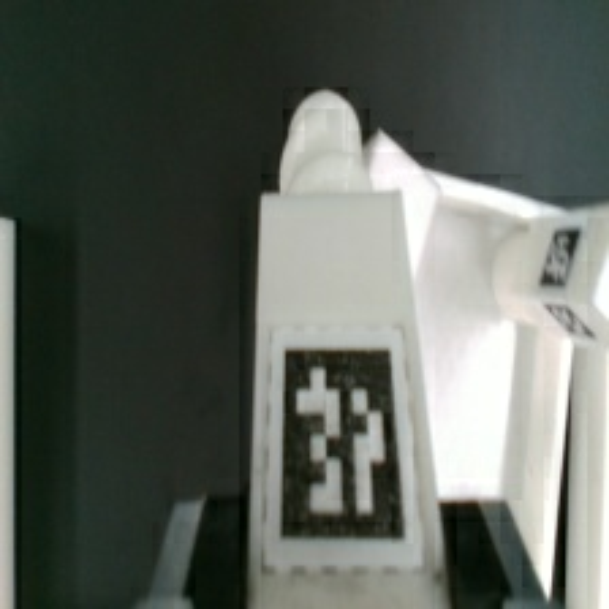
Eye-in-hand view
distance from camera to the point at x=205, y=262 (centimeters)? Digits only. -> 25
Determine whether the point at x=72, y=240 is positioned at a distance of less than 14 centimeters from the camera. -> no
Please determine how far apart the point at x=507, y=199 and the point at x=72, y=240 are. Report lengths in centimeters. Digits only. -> 26
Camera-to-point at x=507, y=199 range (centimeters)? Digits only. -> 27
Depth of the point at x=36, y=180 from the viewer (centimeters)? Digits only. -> 24
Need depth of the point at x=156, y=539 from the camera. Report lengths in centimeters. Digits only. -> 25
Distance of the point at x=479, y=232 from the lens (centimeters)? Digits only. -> 28
